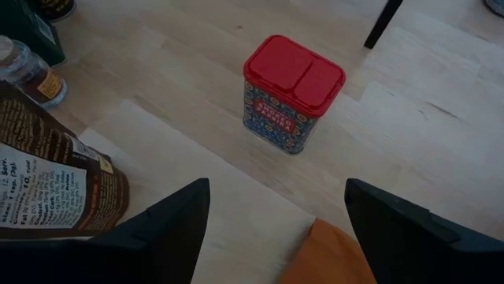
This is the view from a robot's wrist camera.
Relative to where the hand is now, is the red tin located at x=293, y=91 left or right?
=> right
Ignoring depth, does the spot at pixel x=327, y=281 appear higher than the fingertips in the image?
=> no
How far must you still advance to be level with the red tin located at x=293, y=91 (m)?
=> 0.082
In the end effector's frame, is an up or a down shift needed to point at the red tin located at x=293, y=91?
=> up
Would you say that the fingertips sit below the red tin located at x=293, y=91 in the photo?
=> yes
